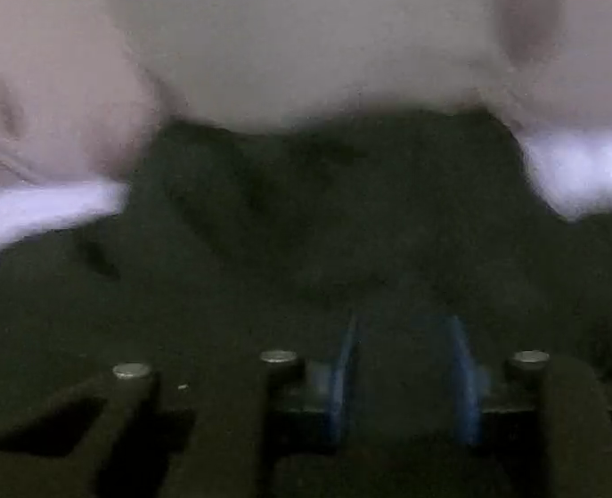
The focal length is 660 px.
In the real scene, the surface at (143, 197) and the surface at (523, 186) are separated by 7.2 inches, point to point.
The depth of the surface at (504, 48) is 13.2 inches.
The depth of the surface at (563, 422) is 2.9 inches.
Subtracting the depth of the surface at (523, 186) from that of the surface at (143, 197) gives 2.3 inches.
